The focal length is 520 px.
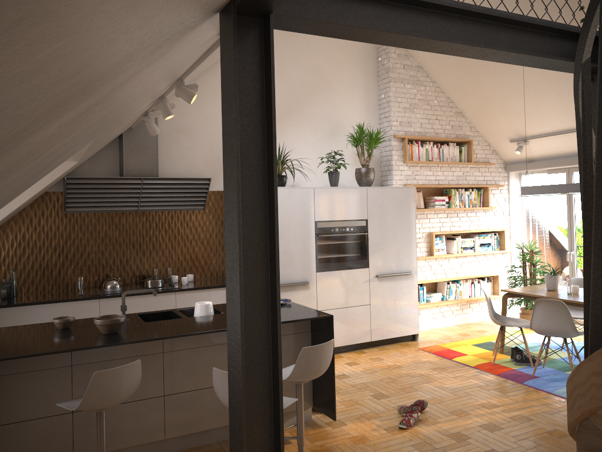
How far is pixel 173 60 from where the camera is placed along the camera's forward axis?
7.02 feet

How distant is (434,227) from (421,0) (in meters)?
5.87

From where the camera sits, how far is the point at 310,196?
6068 mm

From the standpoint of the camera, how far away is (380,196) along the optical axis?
6.52 metres

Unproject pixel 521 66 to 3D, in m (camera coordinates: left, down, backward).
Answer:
(-2.73, -1.69, -6.45)

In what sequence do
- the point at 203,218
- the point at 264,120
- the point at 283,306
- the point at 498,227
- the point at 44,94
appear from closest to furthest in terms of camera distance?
the point at 44,94, the point at 264,120, the point at 283,306, the point at 203,218, the point at 498,227

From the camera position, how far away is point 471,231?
776cm

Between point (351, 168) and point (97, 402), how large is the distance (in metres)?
5.01

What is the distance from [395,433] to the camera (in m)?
3.98

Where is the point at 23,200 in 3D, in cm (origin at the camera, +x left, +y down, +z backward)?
(230, -2, -432)

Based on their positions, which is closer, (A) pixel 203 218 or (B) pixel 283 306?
(B) pixel 283 306

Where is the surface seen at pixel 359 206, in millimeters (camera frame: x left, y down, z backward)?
(-716, 37, -6374)

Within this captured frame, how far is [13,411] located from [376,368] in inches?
139

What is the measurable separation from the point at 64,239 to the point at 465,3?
4.87 metres

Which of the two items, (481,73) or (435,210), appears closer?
(481,73)

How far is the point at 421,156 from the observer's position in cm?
751

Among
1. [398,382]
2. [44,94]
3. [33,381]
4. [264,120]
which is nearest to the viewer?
[44,94]

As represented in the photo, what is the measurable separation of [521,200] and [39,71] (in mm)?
8157

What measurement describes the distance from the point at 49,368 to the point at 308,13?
2.88m

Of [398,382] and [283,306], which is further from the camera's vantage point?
[398,382]

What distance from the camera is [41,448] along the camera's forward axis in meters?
3.36

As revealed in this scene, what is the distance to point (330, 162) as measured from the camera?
6602mm

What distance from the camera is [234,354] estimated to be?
5.43ft
